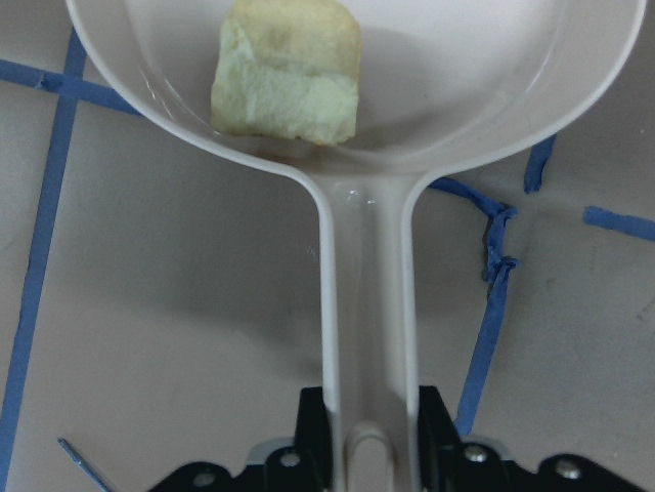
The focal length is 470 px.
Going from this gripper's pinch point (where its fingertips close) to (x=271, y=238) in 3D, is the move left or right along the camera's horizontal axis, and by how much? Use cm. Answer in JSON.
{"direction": "left", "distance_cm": 4.2}

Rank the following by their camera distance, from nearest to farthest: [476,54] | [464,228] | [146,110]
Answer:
[146,110], [476,54], [464,228]

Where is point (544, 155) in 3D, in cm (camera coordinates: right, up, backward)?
(10.7, 4.6, -23.7)

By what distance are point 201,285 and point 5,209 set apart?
108 mm

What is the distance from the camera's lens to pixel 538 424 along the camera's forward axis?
249mm

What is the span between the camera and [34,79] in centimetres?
23.8

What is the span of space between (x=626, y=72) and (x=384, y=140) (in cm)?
12.8

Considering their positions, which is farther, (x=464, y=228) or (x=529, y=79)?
(x=464, y=228)

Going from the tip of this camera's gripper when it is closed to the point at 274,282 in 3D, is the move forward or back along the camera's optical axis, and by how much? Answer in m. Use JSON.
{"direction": "forward", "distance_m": 0.085}

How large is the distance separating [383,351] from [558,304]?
138 mm

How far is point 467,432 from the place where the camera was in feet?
0.819

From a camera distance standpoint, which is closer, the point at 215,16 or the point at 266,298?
the point at 215,16

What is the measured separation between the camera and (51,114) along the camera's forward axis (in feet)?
0.787

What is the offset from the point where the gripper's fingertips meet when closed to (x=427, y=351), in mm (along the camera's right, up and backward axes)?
(38, 4, -86)

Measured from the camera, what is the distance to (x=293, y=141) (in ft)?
0.681

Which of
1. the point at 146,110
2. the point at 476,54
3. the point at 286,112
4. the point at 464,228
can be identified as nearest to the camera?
the point at 146,110

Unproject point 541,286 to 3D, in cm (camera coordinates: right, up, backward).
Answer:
(10.8, -2.0, -24.3)

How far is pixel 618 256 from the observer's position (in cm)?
24.1

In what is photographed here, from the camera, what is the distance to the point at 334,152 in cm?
21.4

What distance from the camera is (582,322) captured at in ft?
0.800

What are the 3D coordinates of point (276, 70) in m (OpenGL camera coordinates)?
(-0.021, 0.070, -0.188)

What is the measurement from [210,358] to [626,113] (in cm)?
24.5

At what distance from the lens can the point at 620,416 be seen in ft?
0.812

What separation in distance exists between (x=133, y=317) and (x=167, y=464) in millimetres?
82

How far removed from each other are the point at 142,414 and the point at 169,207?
0.111 m

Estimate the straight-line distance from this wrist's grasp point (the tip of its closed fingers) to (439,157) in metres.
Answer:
0.109

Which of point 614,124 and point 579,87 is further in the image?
point 614,124
